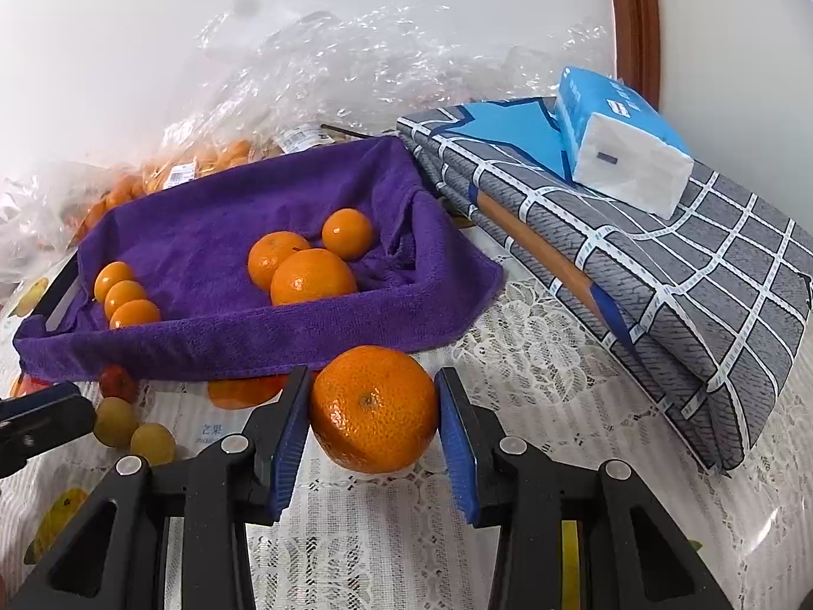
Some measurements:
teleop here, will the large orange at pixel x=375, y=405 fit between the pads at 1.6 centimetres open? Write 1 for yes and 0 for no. 0
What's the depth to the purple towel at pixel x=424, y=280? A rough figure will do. 16 centimetres
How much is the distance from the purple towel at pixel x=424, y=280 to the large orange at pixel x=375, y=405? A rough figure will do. 7 centimetres
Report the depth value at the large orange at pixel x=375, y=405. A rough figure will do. 10 centimetres
